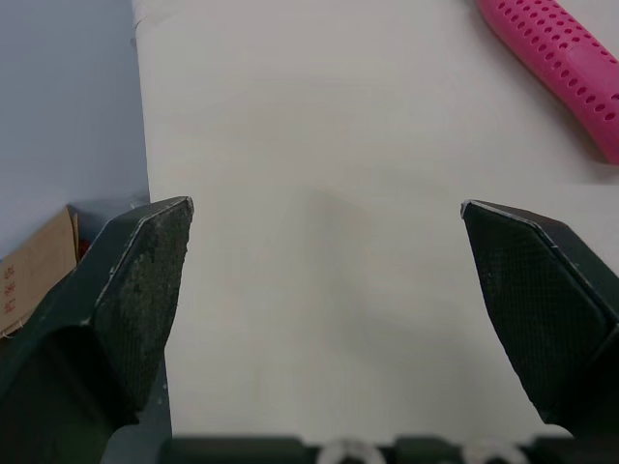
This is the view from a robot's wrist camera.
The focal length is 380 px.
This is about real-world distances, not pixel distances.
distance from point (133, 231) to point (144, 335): 2cm
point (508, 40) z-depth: 18cm
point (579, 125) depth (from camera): 15cm
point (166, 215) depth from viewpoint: 8cm
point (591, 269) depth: 6cm
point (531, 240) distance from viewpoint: 7cm
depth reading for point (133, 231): 7cm
